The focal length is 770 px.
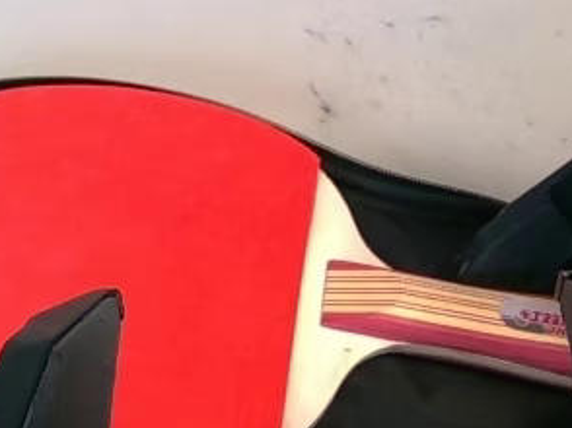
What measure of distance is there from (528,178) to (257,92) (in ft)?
0.401

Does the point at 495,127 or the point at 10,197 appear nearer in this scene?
the point at 10,197

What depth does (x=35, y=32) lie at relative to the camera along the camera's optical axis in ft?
1.096

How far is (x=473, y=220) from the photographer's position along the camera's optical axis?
0.299m

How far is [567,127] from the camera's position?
36.5cm

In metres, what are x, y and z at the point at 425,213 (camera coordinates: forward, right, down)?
(0.298, 0.053, 0.000)

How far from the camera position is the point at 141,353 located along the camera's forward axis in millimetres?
224

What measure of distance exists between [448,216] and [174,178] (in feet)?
0.348

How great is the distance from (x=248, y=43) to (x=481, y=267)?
159 millimetres

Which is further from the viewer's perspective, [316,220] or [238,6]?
[238,6]

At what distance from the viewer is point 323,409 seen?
0.227m

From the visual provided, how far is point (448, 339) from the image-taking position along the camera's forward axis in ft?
0.793

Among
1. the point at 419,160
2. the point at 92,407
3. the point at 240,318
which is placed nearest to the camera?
the point at 92,407

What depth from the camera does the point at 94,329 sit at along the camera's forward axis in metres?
0.111

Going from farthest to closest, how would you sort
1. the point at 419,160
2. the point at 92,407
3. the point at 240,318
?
the point at 419,160 → the point at 240,318 → the point at 92,407

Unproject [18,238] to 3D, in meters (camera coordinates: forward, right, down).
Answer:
(0.242, -0.084, 0.008)

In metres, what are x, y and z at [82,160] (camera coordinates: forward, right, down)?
(0.268, -0.070, -0.018)

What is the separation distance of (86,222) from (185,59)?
0.117 metres

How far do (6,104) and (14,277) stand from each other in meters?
0.075

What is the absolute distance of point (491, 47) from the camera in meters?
0.397

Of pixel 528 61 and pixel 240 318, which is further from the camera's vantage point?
pixel 528 61

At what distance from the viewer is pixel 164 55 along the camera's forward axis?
1.119 feet

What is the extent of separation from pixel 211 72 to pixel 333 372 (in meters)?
0.160
